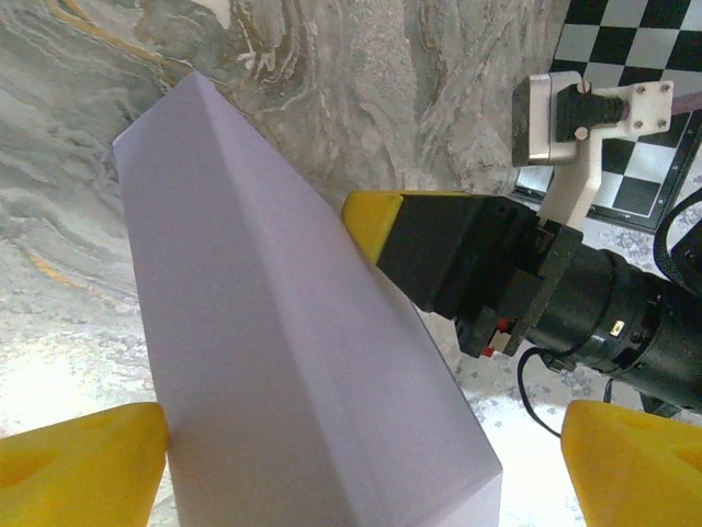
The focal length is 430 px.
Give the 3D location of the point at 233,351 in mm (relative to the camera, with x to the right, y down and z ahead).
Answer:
(-27, 19, 93)

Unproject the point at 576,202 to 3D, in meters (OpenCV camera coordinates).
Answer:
(0.098, -0.027, 0.190)

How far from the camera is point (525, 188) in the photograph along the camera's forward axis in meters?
0.576

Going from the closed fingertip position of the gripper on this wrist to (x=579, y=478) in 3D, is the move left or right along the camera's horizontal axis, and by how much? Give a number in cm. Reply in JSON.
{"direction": "right", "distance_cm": 4.4}

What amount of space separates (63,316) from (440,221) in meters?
0.153

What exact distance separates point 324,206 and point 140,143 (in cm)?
8.9

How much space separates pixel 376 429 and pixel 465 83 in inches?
13.09

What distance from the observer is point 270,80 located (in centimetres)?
19.0

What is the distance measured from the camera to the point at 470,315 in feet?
0.642

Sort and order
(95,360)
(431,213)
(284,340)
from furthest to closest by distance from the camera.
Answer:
1. (431,213)
2. (95,360)
3. (284,340)

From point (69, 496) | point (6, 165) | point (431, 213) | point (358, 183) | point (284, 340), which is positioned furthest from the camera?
point (358, 183)

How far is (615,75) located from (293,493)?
58.9 centimetres

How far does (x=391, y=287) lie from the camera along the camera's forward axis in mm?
218

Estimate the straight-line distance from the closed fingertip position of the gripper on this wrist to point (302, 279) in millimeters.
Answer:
37

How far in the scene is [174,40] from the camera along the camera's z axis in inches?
5.91

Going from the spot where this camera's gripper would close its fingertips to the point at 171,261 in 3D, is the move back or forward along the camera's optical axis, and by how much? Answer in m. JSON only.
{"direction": "forward", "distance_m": 0.019}

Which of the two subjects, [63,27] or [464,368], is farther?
[464,368]

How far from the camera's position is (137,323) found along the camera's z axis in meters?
0.176

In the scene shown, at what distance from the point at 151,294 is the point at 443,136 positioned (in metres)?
0.293

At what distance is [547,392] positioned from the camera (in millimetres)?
685

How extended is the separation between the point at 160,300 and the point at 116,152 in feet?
0.210

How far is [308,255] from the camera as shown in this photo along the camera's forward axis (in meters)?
0.125

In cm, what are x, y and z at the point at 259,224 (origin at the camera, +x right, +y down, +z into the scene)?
(-2.3, -1.0, 10.4)

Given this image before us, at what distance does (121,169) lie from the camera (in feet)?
0.453

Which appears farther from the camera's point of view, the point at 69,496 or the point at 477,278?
the point at 477,278

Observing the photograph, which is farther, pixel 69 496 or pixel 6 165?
pixel 6 165

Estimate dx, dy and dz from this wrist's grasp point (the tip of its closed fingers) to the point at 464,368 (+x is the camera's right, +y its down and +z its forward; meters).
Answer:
(0.188, 0.147, 0.658)
